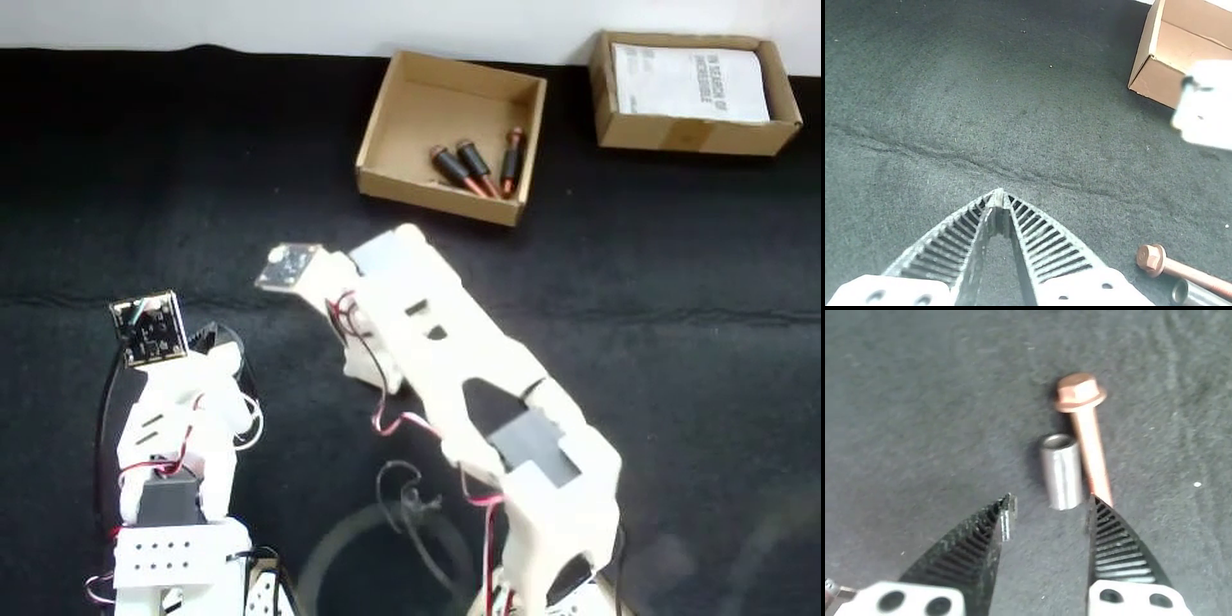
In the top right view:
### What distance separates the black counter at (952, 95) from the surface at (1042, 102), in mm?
That's roughly 91mm.

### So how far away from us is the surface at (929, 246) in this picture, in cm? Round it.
9cm.

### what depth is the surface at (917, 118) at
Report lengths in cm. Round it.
It's roughly 26cm from the lens.

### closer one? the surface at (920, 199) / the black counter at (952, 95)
The closer one is the surface at (920, 199).

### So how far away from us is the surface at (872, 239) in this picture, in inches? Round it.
Looks like 8in.

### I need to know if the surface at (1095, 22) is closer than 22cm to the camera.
no

